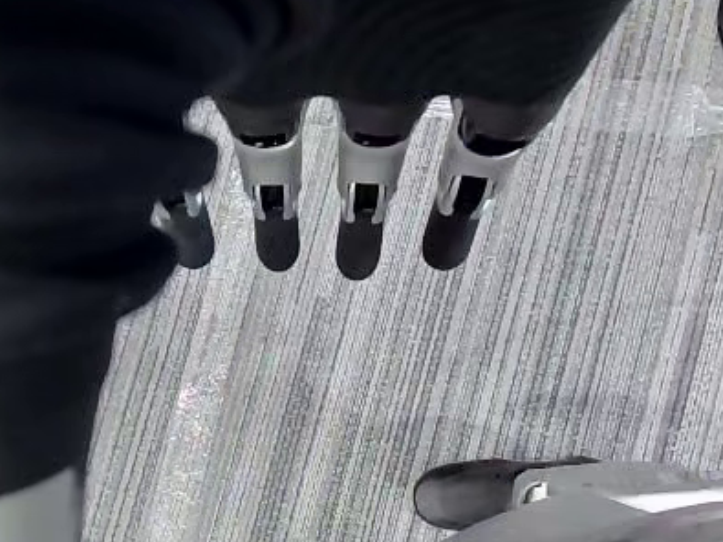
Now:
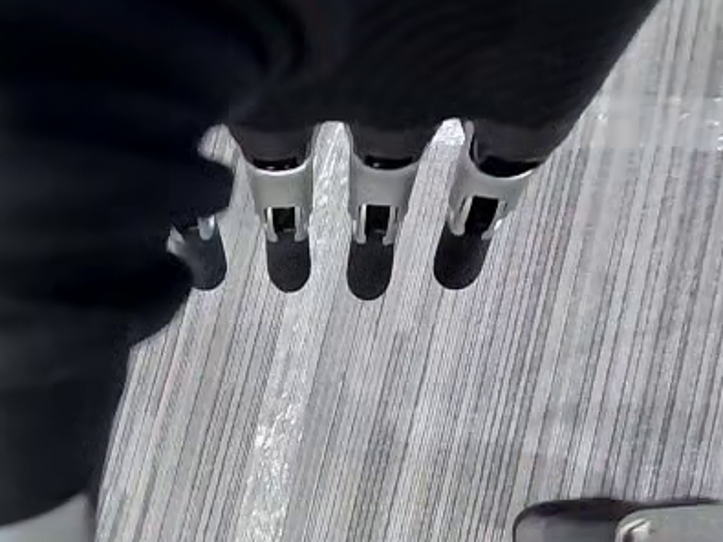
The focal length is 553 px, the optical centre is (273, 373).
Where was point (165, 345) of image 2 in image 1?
hidden
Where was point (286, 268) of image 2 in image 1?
moved
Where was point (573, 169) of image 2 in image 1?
hidden
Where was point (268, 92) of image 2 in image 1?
on the gripper
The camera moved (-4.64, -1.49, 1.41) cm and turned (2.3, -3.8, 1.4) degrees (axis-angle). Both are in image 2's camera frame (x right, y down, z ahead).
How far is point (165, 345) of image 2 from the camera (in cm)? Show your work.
Same point in image 1: hidden, so can't triangulate
Estimated depth: about 65.7 cm
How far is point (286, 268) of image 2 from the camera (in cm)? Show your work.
Same point in image 1: it moved, so can't triangulate
Estimated depth: about 18.2 cm
